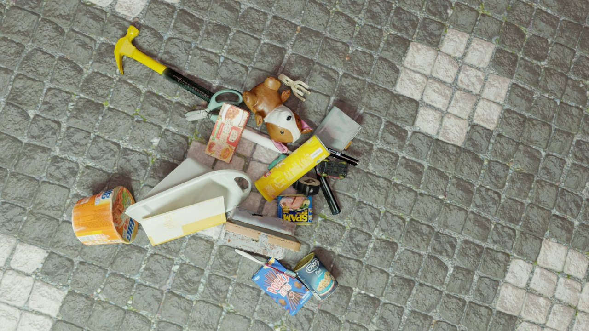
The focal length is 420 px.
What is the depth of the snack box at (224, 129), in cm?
115.9
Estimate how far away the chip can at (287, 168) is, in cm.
113.9
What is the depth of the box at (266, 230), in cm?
105.4
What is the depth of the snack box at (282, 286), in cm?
117.8
